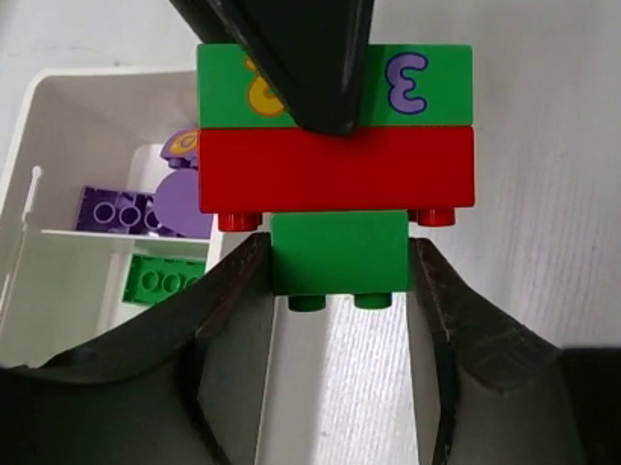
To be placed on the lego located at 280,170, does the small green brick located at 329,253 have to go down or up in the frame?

up

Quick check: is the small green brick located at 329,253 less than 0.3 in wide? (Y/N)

N

